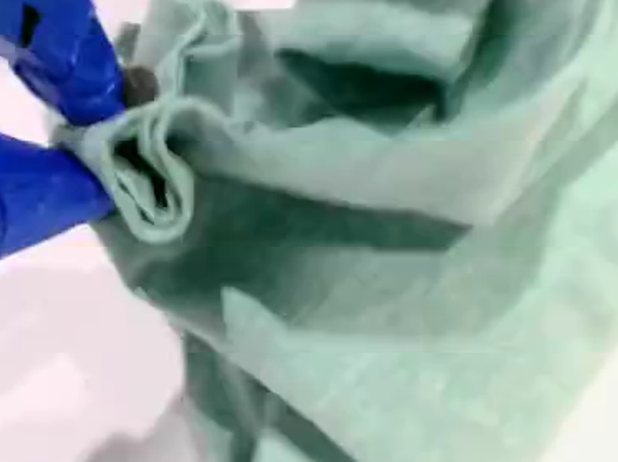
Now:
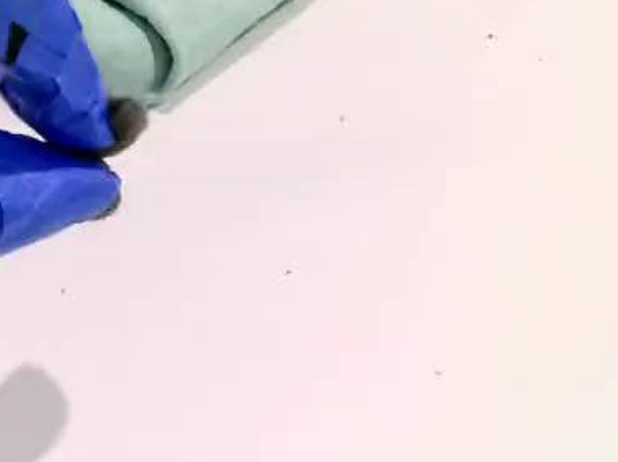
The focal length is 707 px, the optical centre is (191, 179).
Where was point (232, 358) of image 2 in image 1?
out of view
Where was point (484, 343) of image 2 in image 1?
out of view
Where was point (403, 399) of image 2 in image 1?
out of view
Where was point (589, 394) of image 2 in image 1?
out of view
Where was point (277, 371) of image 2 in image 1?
out of view
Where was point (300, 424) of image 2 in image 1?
out of view
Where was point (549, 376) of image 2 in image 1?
out of view
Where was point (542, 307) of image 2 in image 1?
out of view
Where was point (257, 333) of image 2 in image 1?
out of view
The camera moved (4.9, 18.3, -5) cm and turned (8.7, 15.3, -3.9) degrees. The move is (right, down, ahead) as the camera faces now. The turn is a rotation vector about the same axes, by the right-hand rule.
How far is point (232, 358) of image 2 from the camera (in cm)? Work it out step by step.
Same point in image 1: out of view, so can't triangulate
Depth by eye ≈ 19.6 cm
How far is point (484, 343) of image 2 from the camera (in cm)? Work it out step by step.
Same point in image 1: out of view, so can't triangulate
Depth by eye ≈ 19.8 cm
